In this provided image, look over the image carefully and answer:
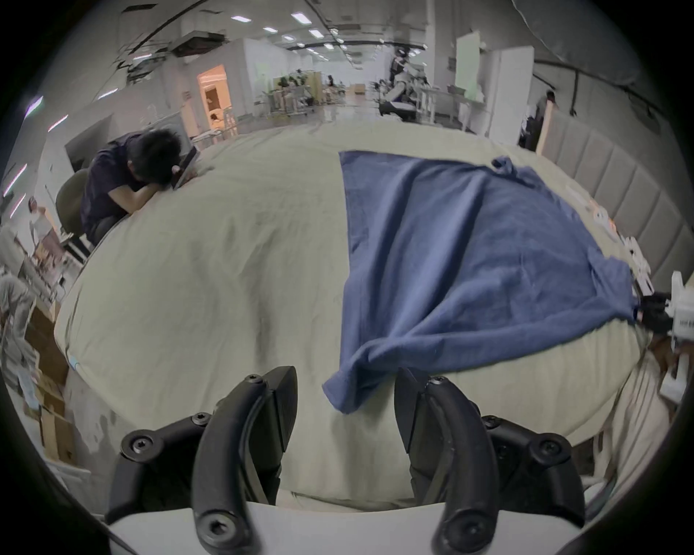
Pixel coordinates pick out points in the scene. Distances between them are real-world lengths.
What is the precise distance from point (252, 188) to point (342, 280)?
0.953ft

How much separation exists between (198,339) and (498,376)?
11.24 inches

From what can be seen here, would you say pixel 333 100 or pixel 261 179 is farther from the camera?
pixel 333 100

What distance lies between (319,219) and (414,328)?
186mm

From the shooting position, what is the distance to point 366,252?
22.9cm

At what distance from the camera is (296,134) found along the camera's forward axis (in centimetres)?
64.0

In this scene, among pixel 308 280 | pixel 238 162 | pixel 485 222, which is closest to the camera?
pixel 308 280

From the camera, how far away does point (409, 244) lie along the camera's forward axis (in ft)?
0.78

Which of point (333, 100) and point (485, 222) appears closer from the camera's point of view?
point (485, 222)

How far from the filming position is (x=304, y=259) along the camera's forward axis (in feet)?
0.74

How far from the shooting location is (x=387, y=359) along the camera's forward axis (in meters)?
0.15

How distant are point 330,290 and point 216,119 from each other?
25.639 ft

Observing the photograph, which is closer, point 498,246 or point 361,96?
point 498,246

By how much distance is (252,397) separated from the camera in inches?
2.65

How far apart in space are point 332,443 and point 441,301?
0.516 feet

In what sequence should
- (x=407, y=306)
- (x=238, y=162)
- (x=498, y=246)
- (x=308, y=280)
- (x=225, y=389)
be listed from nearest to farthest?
(x=225, y=389), (x=407, y=306), (x=308, y=280), (x=498, y=246), (x=238, y=162)

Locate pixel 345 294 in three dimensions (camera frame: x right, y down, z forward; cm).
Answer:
(-0.2, 1.6, 19.3)

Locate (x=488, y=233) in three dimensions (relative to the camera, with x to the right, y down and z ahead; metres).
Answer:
(0.207, -0.065, 0.255)

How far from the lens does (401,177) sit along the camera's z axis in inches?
13.47

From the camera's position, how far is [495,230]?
0.855 feet

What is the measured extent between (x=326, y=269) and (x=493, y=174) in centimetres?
49.3

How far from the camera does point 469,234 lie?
0.823 ft

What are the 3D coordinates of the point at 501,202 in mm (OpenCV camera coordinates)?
(305, -147, 317)
